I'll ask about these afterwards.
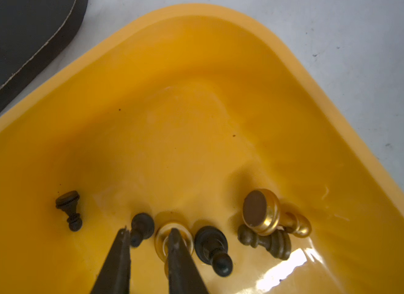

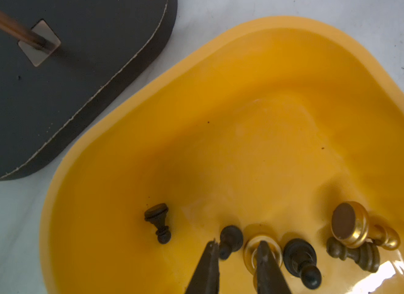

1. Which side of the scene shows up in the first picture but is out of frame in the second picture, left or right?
right
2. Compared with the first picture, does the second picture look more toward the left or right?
left
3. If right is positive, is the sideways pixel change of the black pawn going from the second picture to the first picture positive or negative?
negative
